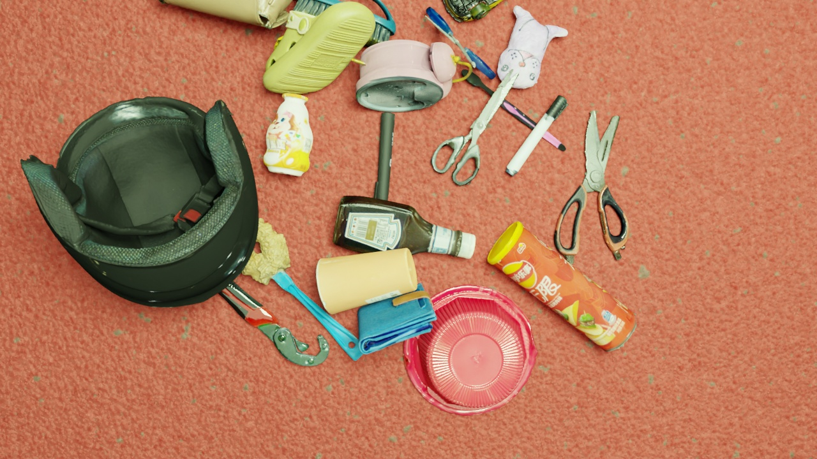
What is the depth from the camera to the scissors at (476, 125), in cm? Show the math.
Opposite edges: (517, 73), (452, 178)
Physical size across the view ≈ 17.3 cm
Size in pixels = sqrt((517 - 452)^2 + (178 - 73)^2) = 123 px
Focal length ≈ 590 px
Depth = focal length * physical size / size in pixels = 590 * 17.3 / 123 = 83.0 cm
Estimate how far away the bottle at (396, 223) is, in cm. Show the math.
Opposite edges: (335, 221), (476, 239)
Physical size across the view ≈ 19.8 cm
Size in pixels = sqrt((476 - 335)^2 + (239 - 221)^2) = 142 px
Depth = focal length * physical size / size in pixels = 590 * 19.8 / 142 = 82.3 cm
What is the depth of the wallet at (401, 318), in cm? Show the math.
Opposite edges: (358, 331), (432, 304)
Physical size across the view ≈ 10.5 cm
Size in pixels = sqrt((432 - 358)^2 + (331 - 304)^2) = 79 px
Depth = focal length * physical size / size in pixels = 590 * 10.5 / 79 = 78.4 cm
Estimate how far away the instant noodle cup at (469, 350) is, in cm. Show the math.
Opposite edges: (403, 350), (536, 351)
Physical size across the view ≈ 18.7 cm
Size in pixels = sqrt((536 - 403)^2 + (351 - 350)^2) = 133 px
Depth = focal length * physical size / size in pixels = 590 * 18.7 / 133 = 83.0 cm
